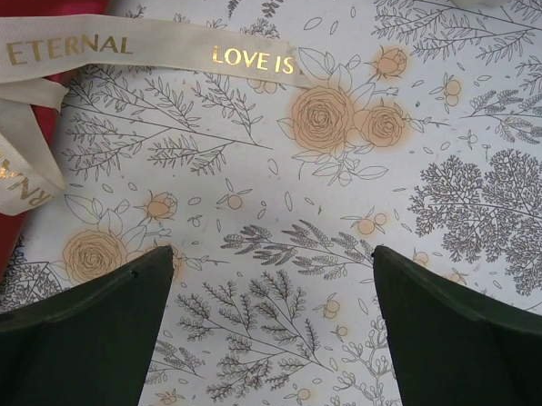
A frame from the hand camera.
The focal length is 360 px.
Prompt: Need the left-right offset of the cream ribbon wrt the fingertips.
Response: Maybe 107 mm left.

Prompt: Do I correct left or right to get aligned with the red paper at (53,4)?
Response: I'm going with left.

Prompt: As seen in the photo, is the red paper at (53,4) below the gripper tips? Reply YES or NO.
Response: NO.

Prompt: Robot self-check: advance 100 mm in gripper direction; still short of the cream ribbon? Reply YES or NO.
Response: NO.

